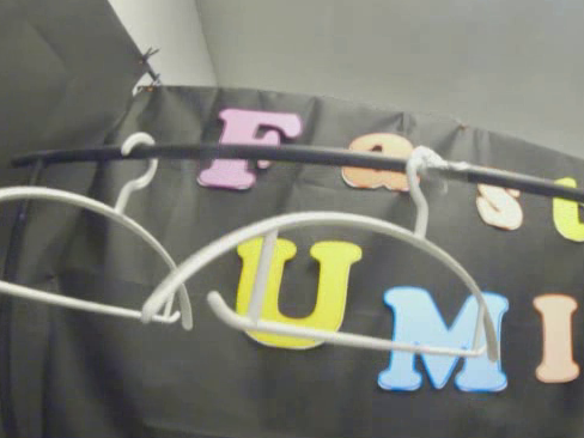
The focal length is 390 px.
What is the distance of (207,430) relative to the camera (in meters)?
0.713

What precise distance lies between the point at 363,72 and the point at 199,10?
43.61 inches

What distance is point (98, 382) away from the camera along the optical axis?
2.533 ft

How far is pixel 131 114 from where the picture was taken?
1.255m

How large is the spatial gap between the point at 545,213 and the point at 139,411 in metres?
1.256

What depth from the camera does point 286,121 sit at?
1.238 metres

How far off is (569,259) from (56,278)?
1.445 metres

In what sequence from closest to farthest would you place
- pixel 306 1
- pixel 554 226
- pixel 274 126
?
pixel 554 226 → pixel 274 126 → pixel 306 1

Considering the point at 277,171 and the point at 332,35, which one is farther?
the point at 332,35

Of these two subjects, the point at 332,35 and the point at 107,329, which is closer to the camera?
the point at 107,329

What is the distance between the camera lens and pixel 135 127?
1.227 meters

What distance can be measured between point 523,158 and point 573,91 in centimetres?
128.4

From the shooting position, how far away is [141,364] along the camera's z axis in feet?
2.604

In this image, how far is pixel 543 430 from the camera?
2.127 ft

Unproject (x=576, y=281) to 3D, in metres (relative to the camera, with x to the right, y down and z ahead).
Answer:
(0.784, 0.174, 0.838)

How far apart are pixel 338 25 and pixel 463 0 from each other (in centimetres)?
69.7

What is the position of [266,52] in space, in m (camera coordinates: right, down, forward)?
(-0.208, -1.182, 2.192)

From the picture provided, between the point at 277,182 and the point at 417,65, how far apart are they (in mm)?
1520

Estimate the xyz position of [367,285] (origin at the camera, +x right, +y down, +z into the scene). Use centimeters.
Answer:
(18.5, 18.4, 91.1)

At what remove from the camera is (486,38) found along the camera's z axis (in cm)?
170.1

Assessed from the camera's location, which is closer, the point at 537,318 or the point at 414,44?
the point at 537,318

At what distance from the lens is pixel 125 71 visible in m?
1.207

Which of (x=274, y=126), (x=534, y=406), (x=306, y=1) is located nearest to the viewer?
(x=534, y=406)
